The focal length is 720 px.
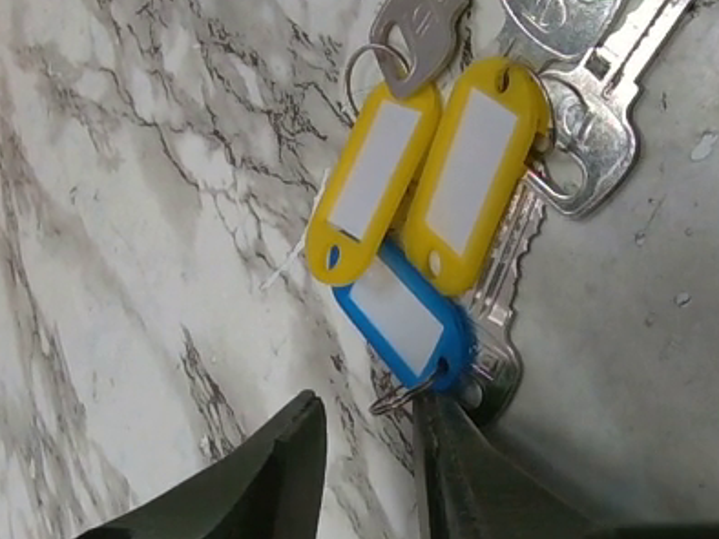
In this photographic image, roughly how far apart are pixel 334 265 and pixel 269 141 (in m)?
0.054

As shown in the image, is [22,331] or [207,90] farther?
[22,331]

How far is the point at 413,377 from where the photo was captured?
0.151m

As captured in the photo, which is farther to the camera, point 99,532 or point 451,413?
point 451,413

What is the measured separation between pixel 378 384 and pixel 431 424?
4.3 cm

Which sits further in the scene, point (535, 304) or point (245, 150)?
point (245, 150)

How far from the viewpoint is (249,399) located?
20.8 centimetres

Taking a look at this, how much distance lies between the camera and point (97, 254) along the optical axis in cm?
28.6

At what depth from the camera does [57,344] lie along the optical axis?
32.5 centimetres

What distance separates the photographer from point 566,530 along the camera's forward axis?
7.4 cm

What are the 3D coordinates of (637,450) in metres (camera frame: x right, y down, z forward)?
(0.048, 0.031, 0.118)

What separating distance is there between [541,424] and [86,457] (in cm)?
23.4

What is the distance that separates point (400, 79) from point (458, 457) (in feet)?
0.281

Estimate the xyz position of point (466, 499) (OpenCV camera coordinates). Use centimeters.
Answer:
(1.3, 2.8, 8.6)

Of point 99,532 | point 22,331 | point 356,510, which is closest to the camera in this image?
point 99,532

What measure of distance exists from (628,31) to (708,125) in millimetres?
21

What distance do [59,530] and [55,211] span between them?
150 millimetres

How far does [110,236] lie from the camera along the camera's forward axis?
0.277 metres

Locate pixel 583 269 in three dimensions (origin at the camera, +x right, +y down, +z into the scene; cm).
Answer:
(4.0, 0.0, 12.5)

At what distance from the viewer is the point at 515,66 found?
0.427ft

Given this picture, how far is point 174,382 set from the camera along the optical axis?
243 millimetres

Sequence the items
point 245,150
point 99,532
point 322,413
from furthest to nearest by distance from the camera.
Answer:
1. point 245,150
2. point 322,413
3. point 99,532

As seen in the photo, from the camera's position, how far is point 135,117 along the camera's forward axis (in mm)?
256
